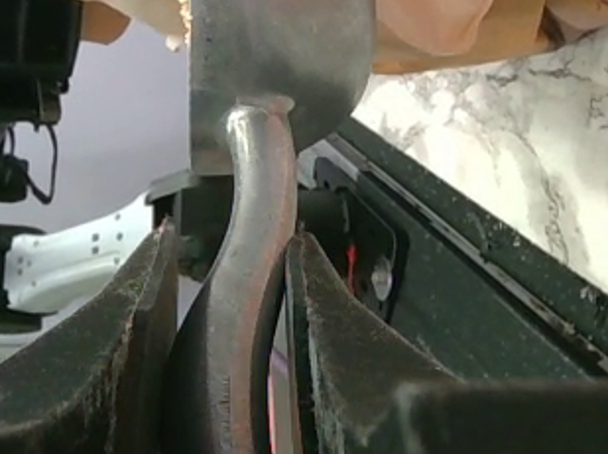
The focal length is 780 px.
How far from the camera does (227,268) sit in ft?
0.409

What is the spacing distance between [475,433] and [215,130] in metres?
0.121

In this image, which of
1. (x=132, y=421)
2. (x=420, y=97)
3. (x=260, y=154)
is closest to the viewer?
(x=132, y=421)

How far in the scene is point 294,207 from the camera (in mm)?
138

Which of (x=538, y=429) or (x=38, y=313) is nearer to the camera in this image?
(x=538, y=429)

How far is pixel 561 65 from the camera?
1.115 ft

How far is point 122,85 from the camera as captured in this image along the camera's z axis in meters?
0.812

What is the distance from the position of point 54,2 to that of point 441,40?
177mm

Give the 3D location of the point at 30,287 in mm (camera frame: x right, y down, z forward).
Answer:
(-220, 49, 619)

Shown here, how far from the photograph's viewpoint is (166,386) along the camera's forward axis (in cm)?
11.4

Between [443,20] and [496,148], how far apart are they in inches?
6.72

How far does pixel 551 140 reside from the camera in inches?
13.71

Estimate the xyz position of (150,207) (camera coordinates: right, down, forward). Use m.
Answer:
(-0.113, -0.015, 0.563)

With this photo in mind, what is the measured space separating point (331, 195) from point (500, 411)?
0.556 meters

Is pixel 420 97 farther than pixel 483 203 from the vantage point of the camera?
Yes

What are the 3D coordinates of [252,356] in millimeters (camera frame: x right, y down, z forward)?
(-8, 19, 114)

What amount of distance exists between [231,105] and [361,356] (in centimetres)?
7.4

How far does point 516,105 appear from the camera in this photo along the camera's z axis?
0.377m

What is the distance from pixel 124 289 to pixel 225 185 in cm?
42.4

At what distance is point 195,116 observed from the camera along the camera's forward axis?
0.482 feet

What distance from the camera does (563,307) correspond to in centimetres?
36.1

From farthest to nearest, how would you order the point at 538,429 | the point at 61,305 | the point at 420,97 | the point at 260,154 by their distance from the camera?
the point at 61,305
the point at 420,97
the point at 260,154
the point at 538,429

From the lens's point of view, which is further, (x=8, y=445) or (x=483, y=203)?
(x=483, y=203)
